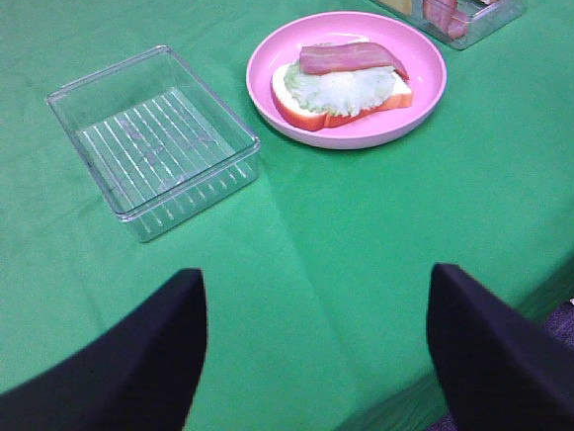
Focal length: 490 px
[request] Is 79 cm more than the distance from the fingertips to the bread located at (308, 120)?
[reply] yes
